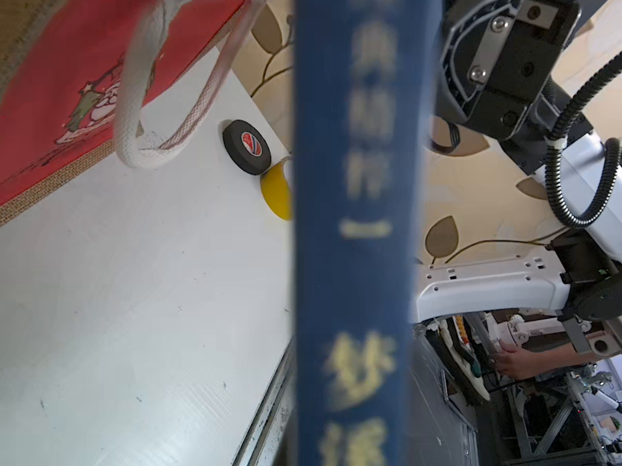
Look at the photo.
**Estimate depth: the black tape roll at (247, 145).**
The image puts the black tape roll at (247, 145) at a depth of 22.0 inches.

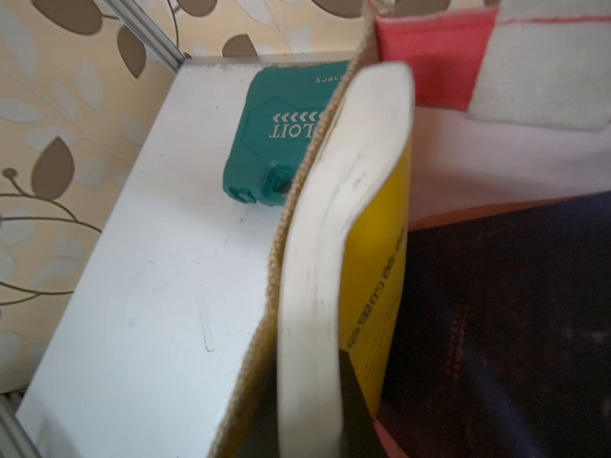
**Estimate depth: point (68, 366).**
The image puts point (68, 366) at a depth of 17.5 inches.

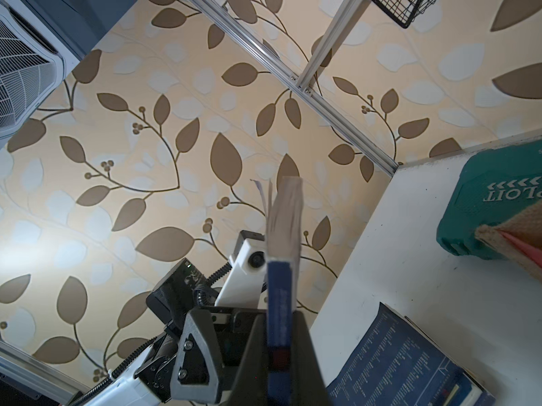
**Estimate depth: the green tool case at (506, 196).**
The image puts the green tool case at (506, 196) at a depth of 13.2 inches.

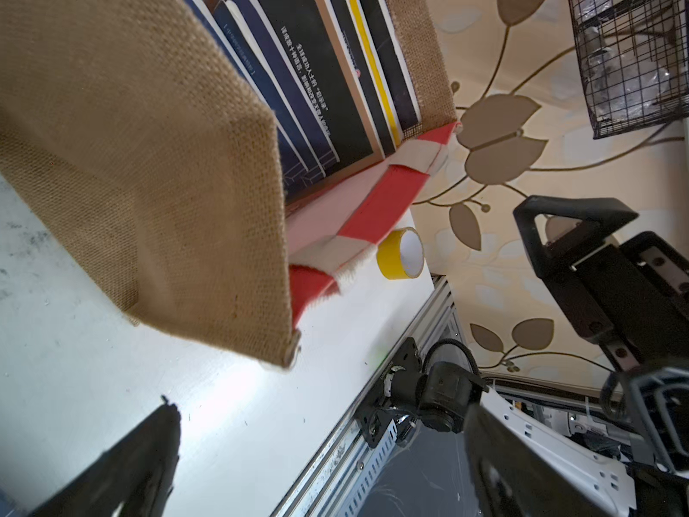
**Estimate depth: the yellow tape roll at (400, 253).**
The image puts the yellow tape roll at (400, 253) at a depth of 20.1 inches.

